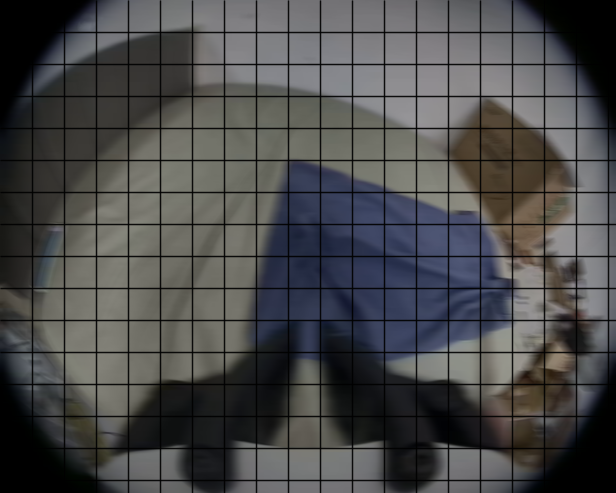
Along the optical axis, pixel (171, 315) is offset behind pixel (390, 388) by 107 mm.
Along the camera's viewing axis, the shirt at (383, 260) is 234 mm out.
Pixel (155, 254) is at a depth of 174 mm.
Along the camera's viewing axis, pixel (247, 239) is 214 mm out.
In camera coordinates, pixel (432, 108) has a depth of 629 mm.
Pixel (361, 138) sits 416 mm from the camera.
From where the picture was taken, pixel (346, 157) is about 348 mm away.
